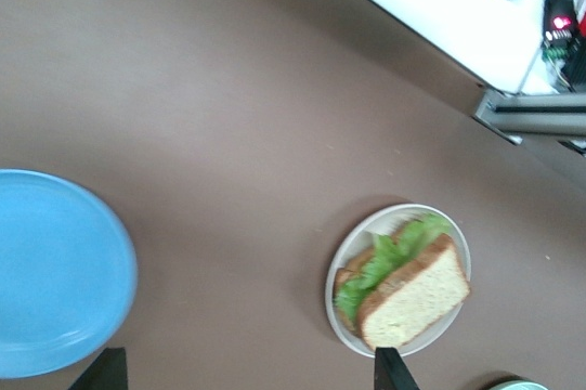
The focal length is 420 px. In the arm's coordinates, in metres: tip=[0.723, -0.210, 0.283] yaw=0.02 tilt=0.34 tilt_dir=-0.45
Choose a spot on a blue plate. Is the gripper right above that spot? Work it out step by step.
Blue plate: pixel (21, 269)
Where the gripper would land: (184, 195)
Gap right in the picture ~ -0.159 m
Gap up in the picture ~ -0.057 m
Picture right, in the arm's axes = (cos(yaw), sin(yaw)) = (cos(0.02), sin(0.02)) = (1.000, 0.020)
Picture up, in the arm's axes = (-sin(yaw), cos(yaw)) = (-0.020, 1.000)
Move = gap right * picture right + gap up * picture up = -0.159 * (1.000, 0.020) + (-0.057) * (-0.020, 1.000) = (-0.158, -0.060) m
Target = tip + move = (0.723, -0.210) + (-0.158, -0.060) = (0.565, -0.270) m
Length of the move = sqrt((-0.158)**2 + (-0.060)**2) = 0.169 m
Lined up (within 0.02 m)? 0.169 >= 0.02, so no
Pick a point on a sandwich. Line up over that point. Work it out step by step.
Sandwich: pixel (405, 285)
Where the gripper would land: (184, 195)
Gap right in the picture ~ 0.224 m
Gap up in the picture ~ -0.106 m
Picture right, in the arm's axes = (cos(yaw), sin(yaw)) = (cos(0.02), sin(0.02)) = (1.000, 0.020)
Picture up, in the arm's axes = (-sin(yaw), cos(yaw)) = (-0.020, 1.000)
Move = gap right * picture right + gap up * picture up = 0.224 * (1.000, 0.020) + (-0.106) * (-0.020, 1.000) = (0.226, -0.102) m
Target = tip + move = (0.723, -0.210) + (0.226, -0.102) = (0.949, -0.312) m
Length of the move = sqrt(0.226**2 + (-0.102)**2) = 0.248 m
Lined up already (within 0.02 m)? 0.248 >= 0.02, so no
